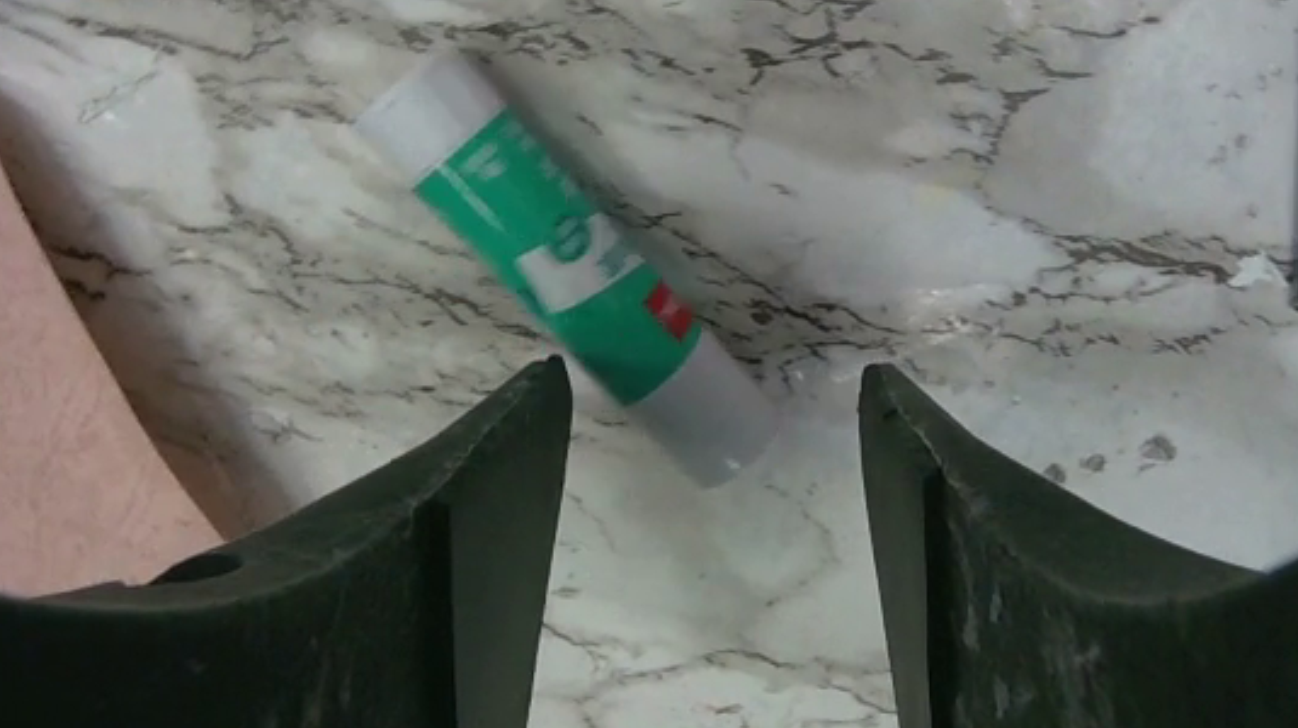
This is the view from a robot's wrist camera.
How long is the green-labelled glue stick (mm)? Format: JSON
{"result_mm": 84}

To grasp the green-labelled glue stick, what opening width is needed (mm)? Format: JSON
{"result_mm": 19}

